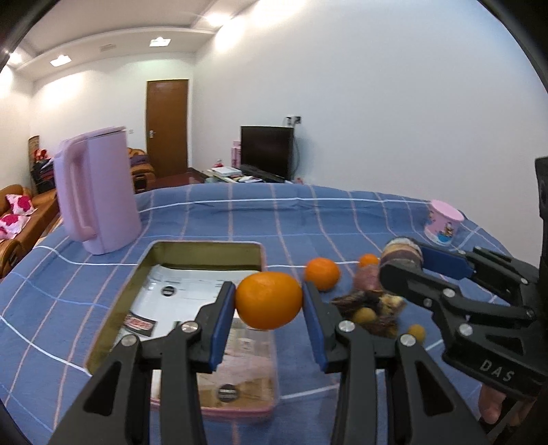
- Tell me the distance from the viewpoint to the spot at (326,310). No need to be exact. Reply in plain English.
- Measured from the camera, the spot at (326,310) is 0.09 meters away.
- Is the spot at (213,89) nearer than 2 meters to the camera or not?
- no
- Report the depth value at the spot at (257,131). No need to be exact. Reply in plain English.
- From the lens, the spot at (257,131) is about 1.78 meters away.
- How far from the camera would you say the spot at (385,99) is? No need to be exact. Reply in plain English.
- The z-distance from the camera to the spot at (385,99) is 0.93 meters.
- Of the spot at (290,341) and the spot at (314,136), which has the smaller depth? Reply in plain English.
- Of the spot at (290,341) and the spot at (314,136), the shallower in depth is the spot at (290,341).
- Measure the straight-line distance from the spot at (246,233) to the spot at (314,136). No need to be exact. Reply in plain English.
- The actual distance between the spot at (246,233) and the spot at (314,136) is close to 1.41 meters.
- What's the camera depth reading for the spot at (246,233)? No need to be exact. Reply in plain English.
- The spot at (246,233) has a depth from the camera of 0.37 meters.
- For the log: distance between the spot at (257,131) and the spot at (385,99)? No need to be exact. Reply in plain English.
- The actual distance between the spot at (257,131) and the spot at (385,99) is close to 1.19 meters.
